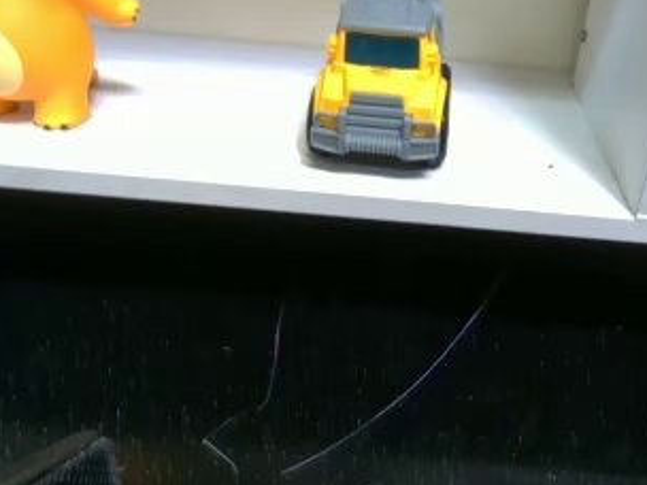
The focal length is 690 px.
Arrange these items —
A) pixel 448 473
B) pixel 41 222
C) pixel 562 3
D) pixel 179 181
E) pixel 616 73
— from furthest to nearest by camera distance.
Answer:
pixel 41 222 > pixel 562 3 > pixel 616 73 > pixel 179 181 > pixel 448 473

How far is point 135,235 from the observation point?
1.464 feet

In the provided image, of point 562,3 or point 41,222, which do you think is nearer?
point 562,3

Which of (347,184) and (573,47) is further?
(573,47)

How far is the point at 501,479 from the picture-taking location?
28.0 cm

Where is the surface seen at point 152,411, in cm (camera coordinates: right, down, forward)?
(-7.6, 7.6, 31.8)

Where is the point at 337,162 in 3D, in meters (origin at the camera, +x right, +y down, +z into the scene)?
(0.008, -0.036, 0.321)

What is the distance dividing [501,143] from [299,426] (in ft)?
0.56

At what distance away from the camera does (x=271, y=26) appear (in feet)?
1.51

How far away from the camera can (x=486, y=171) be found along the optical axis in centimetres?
31.7

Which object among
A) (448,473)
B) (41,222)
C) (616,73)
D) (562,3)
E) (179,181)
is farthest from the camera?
(41,222)

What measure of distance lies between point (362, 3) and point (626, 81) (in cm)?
12.9

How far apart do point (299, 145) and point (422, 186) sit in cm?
6.7

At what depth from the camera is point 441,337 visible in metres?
0.36

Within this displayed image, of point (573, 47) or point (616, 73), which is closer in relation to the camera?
point (616, 73)

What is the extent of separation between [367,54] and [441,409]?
164mm

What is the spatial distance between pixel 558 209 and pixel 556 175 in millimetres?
34

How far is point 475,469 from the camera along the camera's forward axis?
28.5cm

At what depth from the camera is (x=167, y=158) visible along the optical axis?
322 mm

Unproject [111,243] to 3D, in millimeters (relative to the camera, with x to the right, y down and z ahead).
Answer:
(-127, 1, 439)

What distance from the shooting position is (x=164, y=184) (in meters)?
0.31

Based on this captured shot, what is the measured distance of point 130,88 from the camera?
393 millimetres

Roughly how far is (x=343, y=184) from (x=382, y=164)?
2.7 cm
